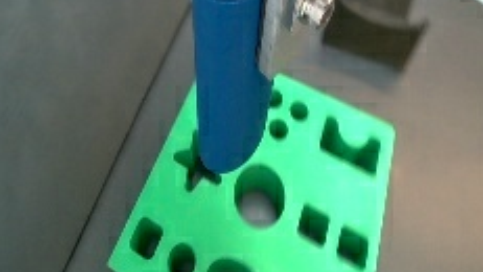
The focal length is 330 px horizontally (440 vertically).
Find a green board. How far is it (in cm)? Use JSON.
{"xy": [320, 164], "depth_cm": 35.0}
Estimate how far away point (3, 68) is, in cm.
33.1
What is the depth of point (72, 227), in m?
0.36
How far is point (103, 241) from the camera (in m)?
0.37
